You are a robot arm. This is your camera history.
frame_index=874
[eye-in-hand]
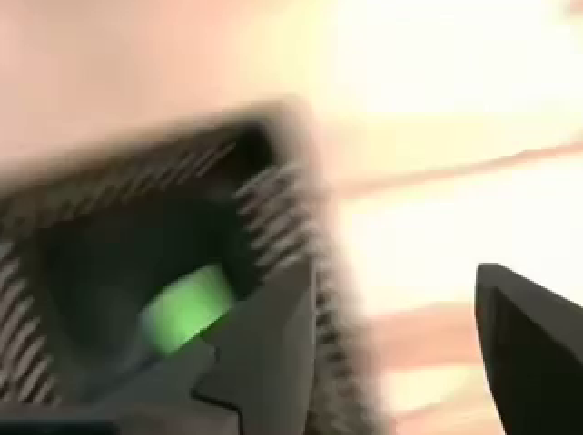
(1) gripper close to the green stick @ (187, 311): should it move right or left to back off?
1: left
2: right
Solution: 2
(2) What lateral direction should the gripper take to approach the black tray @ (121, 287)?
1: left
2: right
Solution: 1
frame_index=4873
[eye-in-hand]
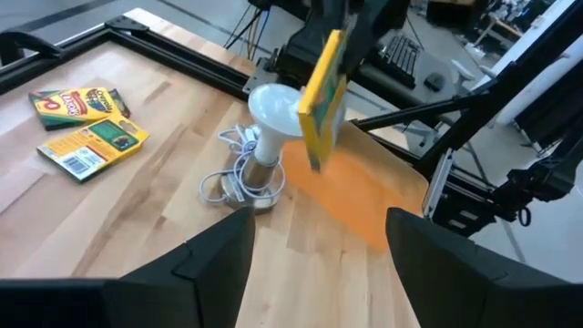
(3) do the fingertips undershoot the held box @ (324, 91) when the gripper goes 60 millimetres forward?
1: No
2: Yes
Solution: 2
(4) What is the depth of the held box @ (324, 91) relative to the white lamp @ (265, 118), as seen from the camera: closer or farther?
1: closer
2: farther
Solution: 1
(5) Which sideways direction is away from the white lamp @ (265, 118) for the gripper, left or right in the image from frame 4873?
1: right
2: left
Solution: 1
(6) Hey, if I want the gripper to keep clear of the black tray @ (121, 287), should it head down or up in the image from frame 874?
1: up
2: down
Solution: 1
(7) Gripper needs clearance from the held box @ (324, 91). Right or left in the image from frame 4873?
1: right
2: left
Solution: 2
